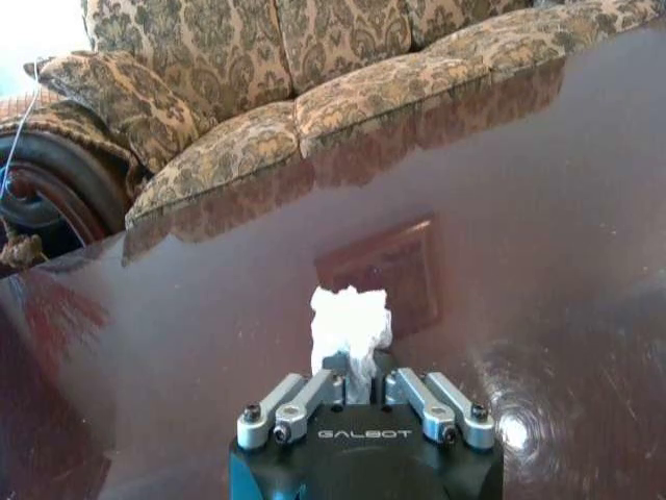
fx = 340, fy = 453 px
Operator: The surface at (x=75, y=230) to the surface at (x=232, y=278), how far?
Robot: ~34.9 inches
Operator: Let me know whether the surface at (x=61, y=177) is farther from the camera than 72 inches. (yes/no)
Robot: no
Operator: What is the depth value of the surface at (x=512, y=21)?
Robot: Around 46.9 inches.
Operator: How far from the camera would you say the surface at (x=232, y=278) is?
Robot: Its depth is about 14.3 inches.
